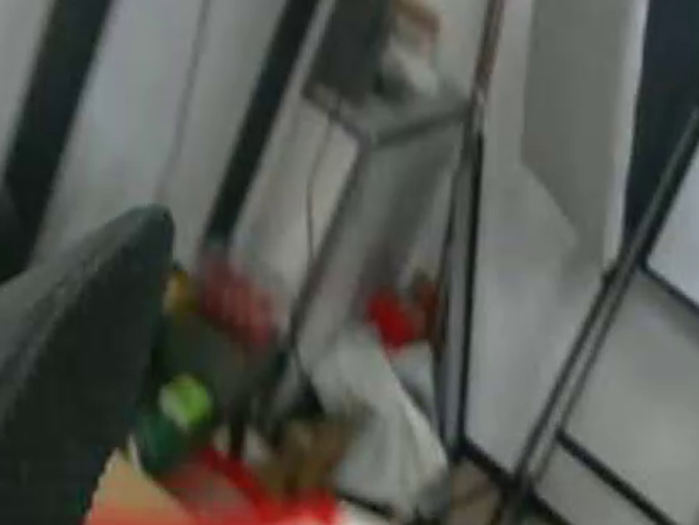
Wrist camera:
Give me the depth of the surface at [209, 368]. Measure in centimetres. The camera is 118.0 centimetres from the surface at [209, 368].
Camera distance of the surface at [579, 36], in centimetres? Depth: 144.9 centimetres.
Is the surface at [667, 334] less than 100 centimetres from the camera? No
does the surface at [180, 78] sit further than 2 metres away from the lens No
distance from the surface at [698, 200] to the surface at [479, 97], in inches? Just about 27.2 inches.
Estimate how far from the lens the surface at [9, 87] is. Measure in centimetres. About 92.4 centimetres from the camera.
